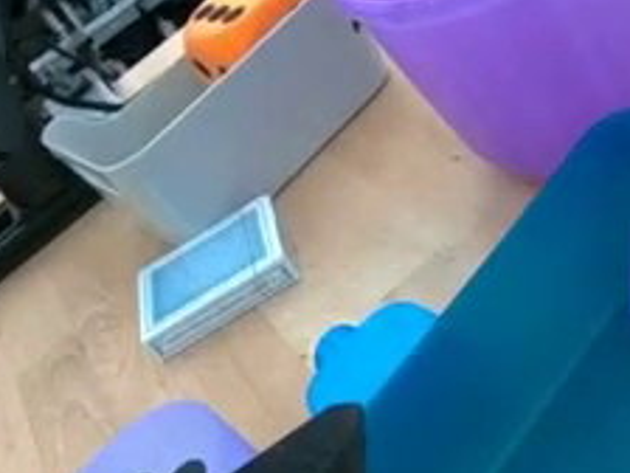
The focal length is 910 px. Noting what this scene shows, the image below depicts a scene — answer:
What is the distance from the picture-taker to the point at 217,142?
531 mm

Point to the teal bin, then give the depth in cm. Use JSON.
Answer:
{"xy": [516, 471], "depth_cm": 32.9}

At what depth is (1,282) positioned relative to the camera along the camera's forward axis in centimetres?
69.1

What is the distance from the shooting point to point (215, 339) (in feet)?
1.628

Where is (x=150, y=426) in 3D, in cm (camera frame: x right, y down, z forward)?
(-5.9, 7.0, 33.9)

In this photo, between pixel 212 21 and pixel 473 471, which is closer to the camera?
pixel 473 471

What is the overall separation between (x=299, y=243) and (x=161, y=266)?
0.084m

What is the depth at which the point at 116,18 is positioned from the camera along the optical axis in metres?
2.213

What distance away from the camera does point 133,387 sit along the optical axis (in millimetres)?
509

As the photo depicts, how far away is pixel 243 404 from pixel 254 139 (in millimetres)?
170

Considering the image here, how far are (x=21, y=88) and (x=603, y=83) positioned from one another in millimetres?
221

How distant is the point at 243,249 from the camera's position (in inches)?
20.11

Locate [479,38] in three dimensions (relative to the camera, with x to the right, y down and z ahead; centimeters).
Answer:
(6.6, -7.8, 35.5)

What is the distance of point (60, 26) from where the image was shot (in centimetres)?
219.7

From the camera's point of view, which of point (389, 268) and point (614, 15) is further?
point (389, 268)

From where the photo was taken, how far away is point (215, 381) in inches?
18.57

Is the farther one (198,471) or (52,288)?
(52,288)

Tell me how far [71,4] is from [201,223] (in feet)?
5.928
